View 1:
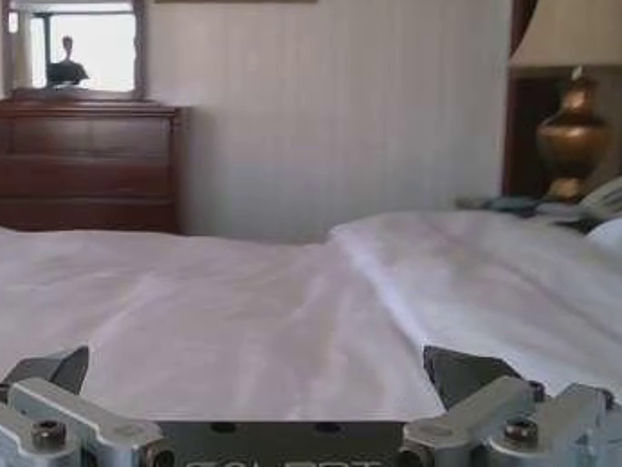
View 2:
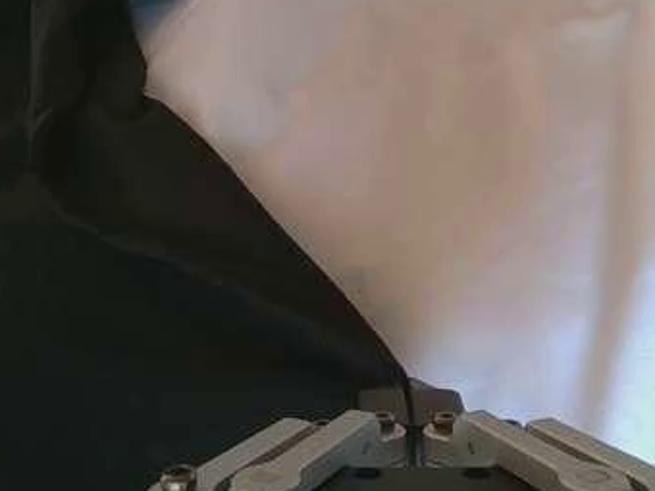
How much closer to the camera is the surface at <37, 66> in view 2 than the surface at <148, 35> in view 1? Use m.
2.99

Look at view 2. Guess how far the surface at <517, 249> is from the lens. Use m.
0.25

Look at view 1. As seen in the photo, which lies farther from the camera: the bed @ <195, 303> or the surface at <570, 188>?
surface at <570, 188>

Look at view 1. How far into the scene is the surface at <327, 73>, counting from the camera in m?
3.50

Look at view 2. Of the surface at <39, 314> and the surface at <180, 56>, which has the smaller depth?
surface at <39, 314>

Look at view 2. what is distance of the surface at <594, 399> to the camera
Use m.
0.22

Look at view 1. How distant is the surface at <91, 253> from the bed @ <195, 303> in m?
0.41

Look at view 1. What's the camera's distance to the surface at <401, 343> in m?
0.92

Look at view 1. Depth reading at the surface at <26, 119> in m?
2.95

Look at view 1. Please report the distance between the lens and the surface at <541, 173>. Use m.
3.54

